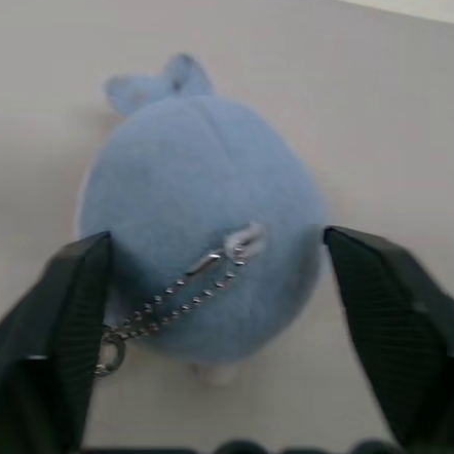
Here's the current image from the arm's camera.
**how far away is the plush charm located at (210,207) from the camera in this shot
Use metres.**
roughly 0.094 metres

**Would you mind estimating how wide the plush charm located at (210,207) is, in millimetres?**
roughly 55 millimetres

